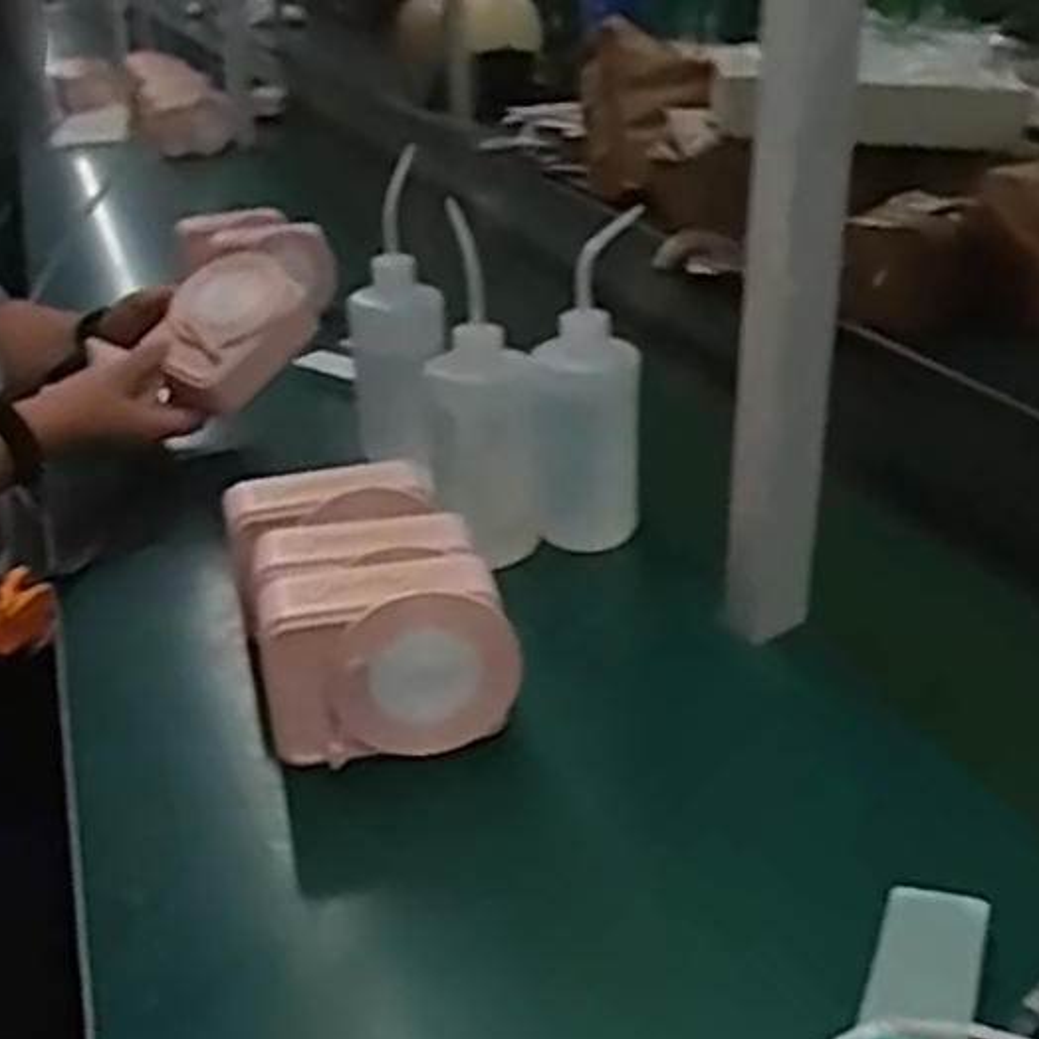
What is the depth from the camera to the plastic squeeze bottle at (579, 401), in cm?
86.3
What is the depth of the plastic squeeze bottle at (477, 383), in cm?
83.3
